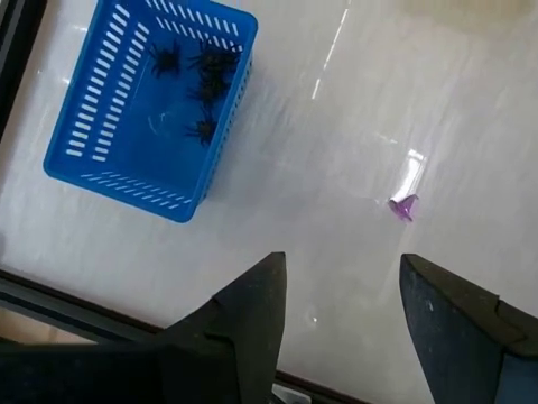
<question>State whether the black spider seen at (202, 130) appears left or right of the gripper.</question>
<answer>Should be left.</answer>
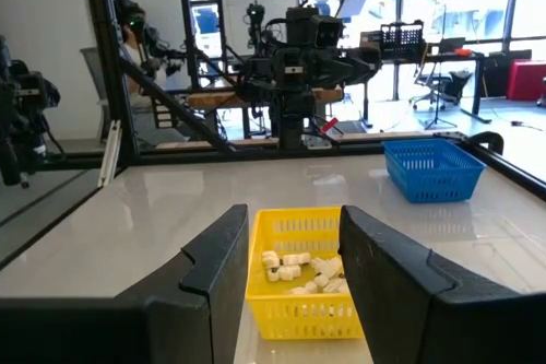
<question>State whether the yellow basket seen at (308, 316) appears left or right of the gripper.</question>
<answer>Should be right.</answer>
